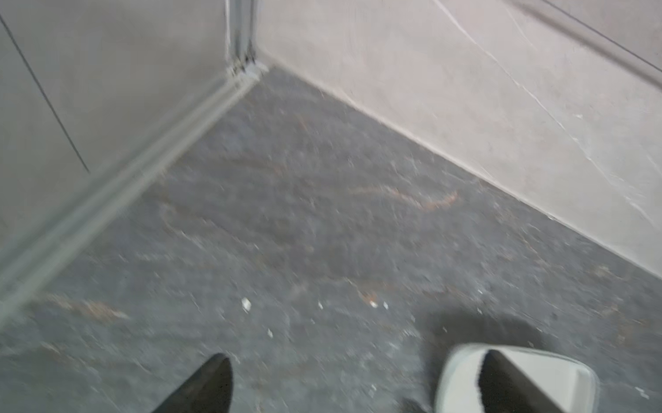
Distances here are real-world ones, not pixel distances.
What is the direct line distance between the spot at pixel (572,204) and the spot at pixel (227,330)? My estimate is 53.9 centimetres.
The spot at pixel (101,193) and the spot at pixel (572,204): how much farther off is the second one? The spot at pixel (572,204) is 13.3 centimetres farther back.
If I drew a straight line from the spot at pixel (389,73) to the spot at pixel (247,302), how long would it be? Straight line: 35.0 centimetres.
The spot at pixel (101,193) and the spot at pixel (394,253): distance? Around 32.1 centimetres.
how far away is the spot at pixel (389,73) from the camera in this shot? Its depth is about 43.6 centimetres.
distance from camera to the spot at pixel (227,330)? Close to 27.3 centimetres.
